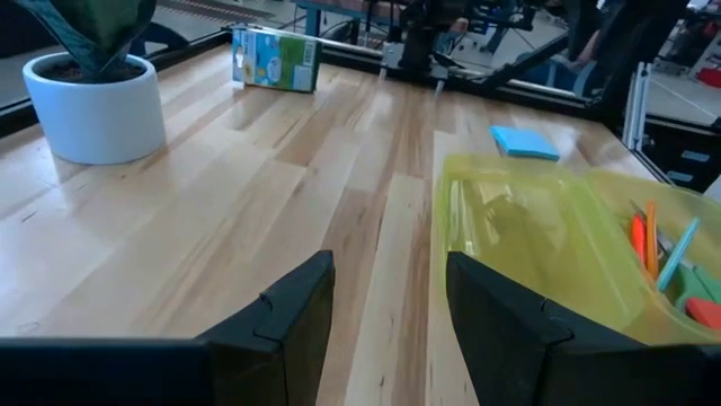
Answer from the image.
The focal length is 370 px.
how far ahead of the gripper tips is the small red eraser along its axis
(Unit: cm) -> 13.2 cm
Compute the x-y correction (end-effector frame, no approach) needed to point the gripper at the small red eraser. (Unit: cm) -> right: 24.3 cm / down: 10.9 cm
